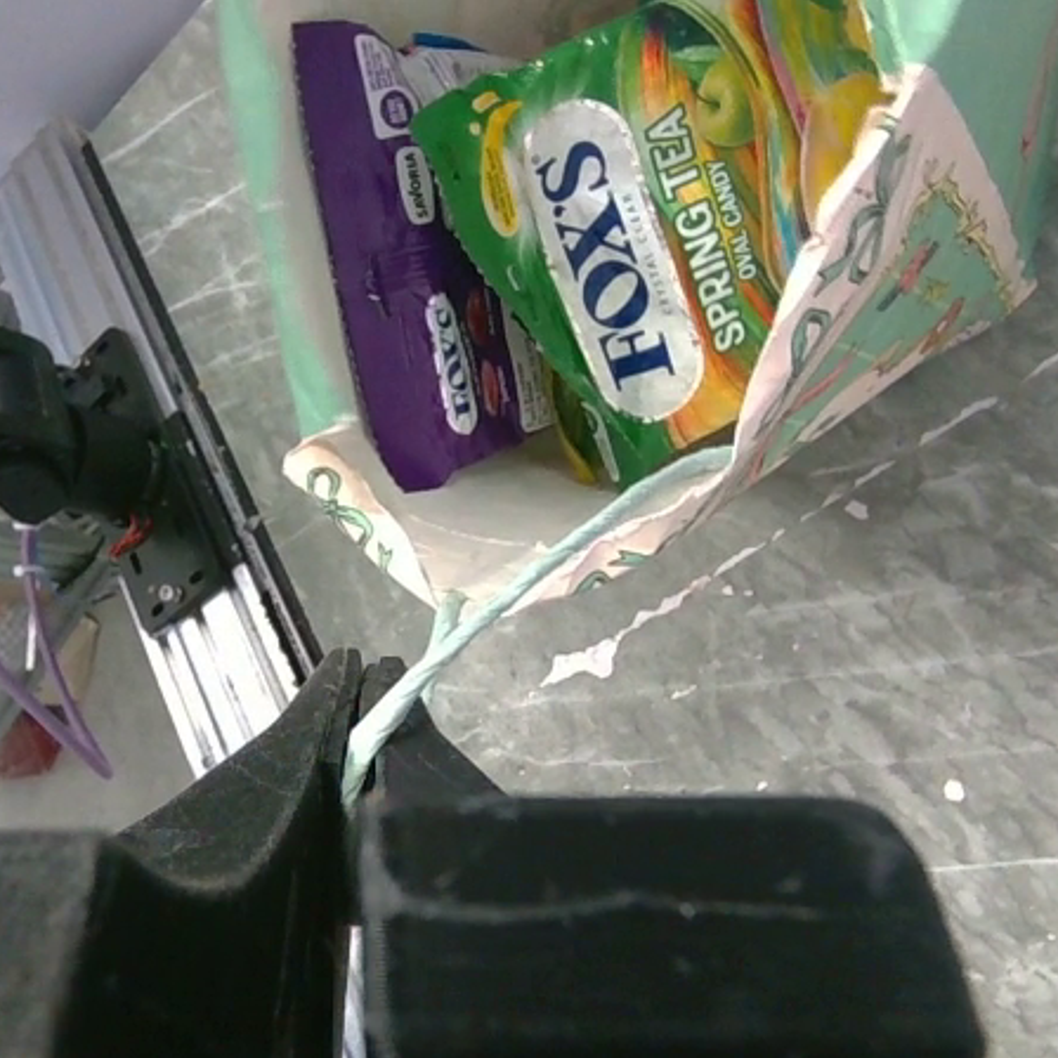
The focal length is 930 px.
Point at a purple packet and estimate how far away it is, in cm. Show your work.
Position in the image: (449, 379)
Opposite edges: (295, 59), (483, 456)
Size in pixels = √((483 − 295)² + (456 − 59)²) = 439 px
Real size ≈ 11.5 cm
Distance = focal length × real size / size in pixels = 930 × 11.5 / 439 = 24.4 cm
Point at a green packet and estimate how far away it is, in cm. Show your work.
Position in the image: (617, 173)
Opposite edges: (505, 304), (797, 169)
Size in pixels = √((797 − 505)² + (304 − 169)²) = 322 px
Real size ≈ 9.0 cm
Distance = focal length × real size / size in pixels = 930 × 9.0 / 322 = 26.0 cm
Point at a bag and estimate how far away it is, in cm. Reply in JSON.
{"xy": [938, 190], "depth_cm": 19.3}
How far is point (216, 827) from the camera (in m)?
0.077
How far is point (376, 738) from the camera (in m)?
0.102
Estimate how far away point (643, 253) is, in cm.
27.1
